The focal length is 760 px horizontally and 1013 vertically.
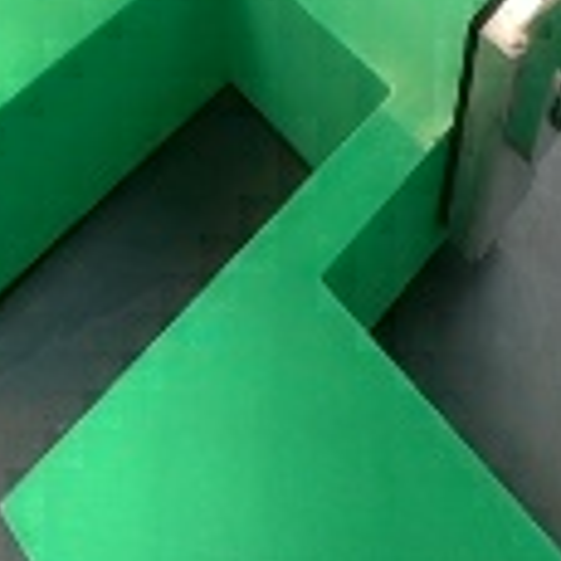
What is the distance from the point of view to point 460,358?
139 millimetres

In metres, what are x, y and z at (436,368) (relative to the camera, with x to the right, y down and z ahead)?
(0.029, 0.012, 0.139)

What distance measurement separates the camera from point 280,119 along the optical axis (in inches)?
6.24

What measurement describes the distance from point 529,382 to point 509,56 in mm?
55

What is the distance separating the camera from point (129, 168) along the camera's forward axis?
15.5cm

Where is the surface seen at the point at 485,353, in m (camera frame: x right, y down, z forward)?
(0.038, 0.010, 0.140)

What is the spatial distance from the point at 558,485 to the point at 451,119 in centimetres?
5.1

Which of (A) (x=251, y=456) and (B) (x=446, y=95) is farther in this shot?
(B) (x=446, y=95)

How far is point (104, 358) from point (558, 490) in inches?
3.22

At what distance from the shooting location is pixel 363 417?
9.9cm

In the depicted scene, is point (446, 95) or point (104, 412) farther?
point (446, 95)

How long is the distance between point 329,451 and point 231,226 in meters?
0.060

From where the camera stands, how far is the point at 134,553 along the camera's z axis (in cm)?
9.2

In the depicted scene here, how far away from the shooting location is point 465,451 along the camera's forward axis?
0.096 m

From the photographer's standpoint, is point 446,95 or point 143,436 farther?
point 446,95

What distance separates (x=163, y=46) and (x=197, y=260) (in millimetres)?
32

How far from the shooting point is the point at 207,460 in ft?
0.320

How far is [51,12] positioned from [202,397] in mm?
63

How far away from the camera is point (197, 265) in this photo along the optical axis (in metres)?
0.147

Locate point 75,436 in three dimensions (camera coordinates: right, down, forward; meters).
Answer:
(-0.026, 0.015, 0.098)

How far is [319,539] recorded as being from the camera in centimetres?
9.3
